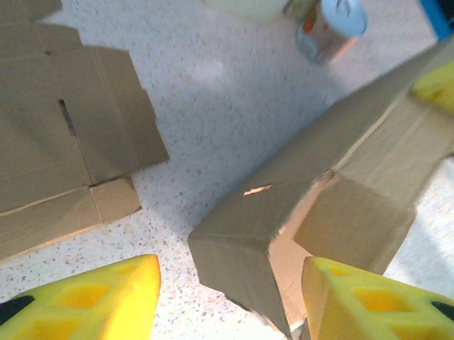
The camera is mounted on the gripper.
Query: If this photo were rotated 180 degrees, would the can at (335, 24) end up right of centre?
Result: No
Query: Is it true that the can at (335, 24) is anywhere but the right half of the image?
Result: No
